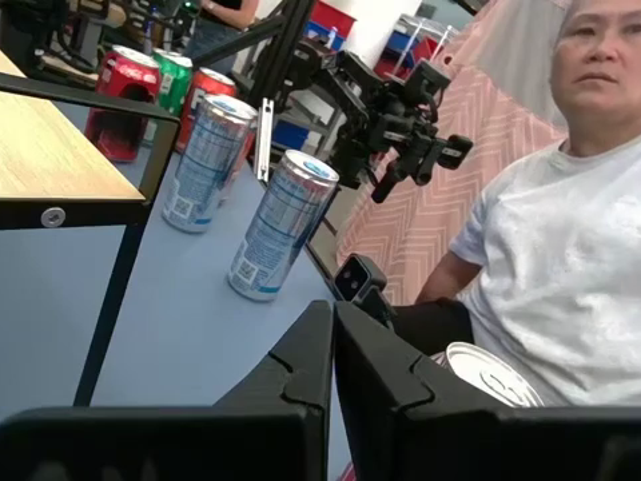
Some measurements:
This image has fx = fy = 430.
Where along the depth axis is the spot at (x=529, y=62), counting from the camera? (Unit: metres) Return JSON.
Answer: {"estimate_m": 2.46}
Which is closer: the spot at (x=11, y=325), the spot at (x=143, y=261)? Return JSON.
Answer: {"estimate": "spot at (x=11, y=325)"}
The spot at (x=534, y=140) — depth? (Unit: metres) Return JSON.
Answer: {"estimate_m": 2.33}
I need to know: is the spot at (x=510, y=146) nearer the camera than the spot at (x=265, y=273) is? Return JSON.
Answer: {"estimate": false}
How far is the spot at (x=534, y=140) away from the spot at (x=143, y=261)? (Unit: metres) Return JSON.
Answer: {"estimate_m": 2.37}
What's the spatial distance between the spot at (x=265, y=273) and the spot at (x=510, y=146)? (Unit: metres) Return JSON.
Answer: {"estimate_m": 2.34}
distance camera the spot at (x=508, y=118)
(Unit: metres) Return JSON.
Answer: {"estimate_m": 2.47}
